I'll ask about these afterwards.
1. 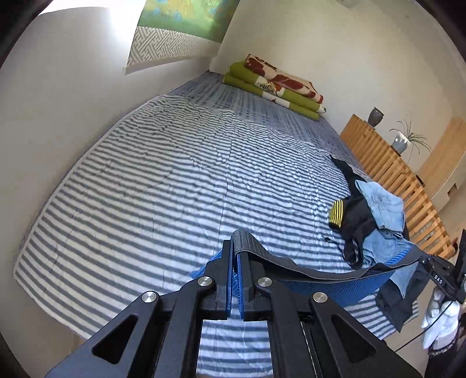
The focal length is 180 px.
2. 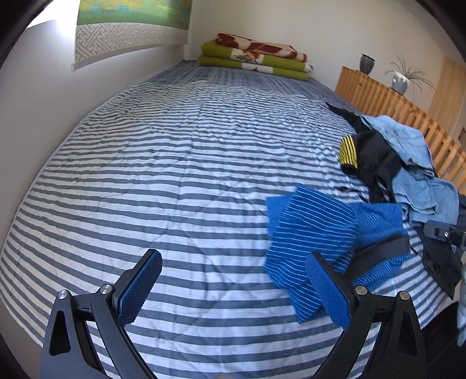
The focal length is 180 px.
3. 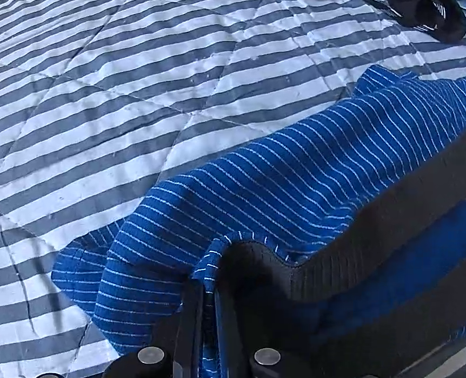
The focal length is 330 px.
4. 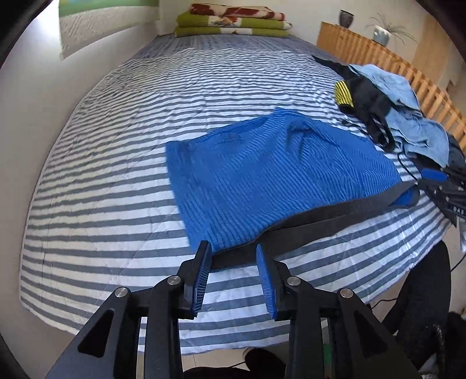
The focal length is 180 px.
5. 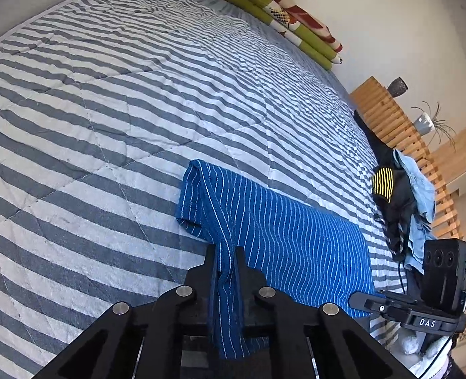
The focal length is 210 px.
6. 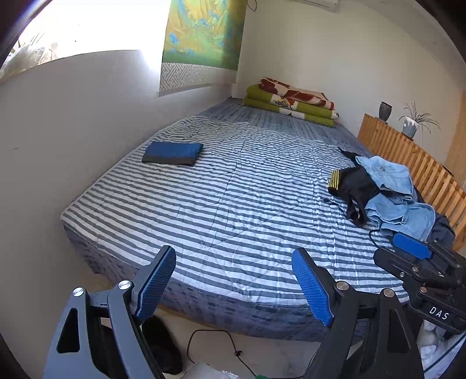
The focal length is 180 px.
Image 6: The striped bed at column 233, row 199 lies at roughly 49.7 cm from the camera.
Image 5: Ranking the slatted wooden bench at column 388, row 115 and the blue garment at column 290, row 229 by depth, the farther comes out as the slatted wooden bench.
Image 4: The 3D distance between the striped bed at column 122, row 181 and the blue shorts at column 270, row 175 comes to 21.6 cm.
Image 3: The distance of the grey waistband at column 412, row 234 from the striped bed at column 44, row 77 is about 25.3 cm.
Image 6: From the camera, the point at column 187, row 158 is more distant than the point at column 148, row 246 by 26.4 cm.
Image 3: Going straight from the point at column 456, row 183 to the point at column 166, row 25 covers 22.1 cm.
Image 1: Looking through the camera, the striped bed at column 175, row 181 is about 42.4 cm away.
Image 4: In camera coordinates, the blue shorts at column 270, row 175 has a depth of 23.2 cm.
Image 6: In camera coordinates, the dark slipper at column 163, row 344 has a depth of 47.8 cm.
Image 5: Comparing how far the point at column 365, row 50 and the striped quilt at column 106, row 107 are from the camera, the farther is the point at column 365, row 50.
